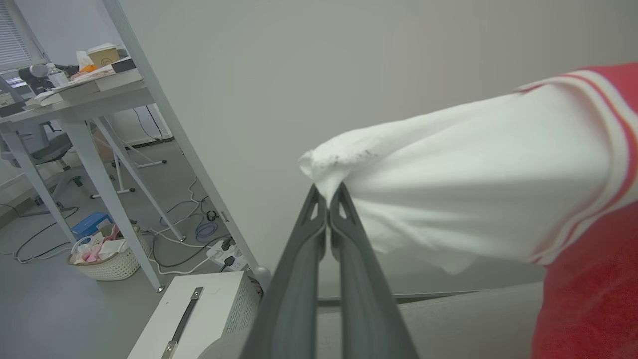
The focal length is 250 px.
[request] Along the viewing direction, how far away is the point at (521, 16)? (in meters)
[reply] 0.300 m
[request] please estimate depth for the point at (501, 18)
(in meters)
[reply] 0.304 m
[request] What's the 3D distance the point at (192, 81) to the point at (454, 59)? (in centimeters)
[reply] 40.2 cm
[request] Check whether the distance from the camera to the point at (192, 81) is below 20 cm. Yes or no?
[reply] no
